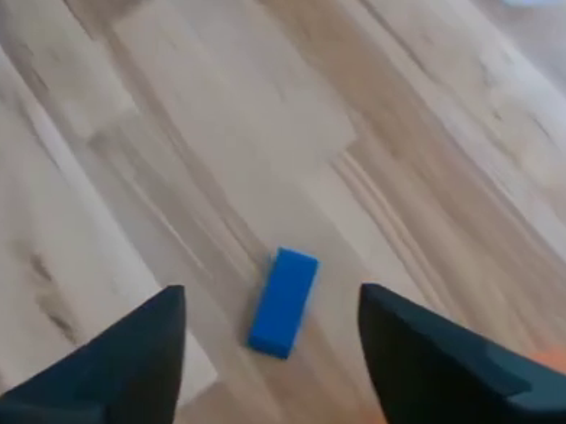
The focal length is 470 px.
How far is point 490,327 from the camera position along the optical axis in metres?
0.226

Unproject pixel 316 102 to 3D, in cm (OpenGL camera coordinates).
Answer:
(1.7, 5.8, -25.3)

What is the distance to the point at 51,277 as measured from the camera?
22.9 centimetres

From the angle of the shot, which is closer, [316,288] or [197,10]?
[316,288]

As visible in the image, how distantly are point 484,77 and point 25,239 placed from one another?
25.5 cm

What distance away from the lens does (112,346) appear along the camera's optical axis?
70 mm

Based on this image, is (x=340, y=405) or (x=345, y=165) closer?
(x=340, y=405)

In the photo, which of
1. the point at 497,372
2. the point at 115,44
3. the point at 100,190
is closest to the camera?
the point at 497,372

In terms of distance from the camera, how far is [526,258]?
0.234 m

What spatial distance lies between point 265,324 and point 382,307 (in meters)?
0.133

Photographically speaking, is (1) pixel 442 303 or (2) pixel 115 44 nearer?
(1) pixel 442 303

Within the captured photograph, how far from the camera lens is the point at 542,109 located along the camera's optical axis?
25.2cm

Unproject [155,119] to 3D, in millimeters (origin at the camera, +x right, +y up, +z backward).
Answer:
(-70, 50, -250)

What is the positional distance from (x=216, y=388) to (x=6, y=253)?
0.130 m

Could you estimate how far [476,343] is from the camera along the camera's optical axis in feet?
0.257

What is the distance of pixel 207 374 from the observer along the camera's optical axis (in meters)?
0.219

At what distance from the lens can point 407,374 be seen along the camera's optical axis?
0.085 metres

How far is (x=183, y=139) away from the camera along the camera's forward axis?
0.247 metres

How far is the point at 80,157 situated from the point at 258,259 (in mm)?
112

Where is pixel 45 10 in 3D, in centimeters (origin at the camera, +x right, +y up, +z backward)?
(-14.1, 12.0, -26.6)

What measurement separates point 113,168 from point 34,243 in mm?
58

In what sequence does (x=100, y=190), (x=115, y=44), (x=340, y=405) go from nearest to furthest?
(x=340, y=405), (x=100, y=190), (x=115, y=44)

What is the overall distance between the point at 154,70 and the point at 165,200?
0.076 metres
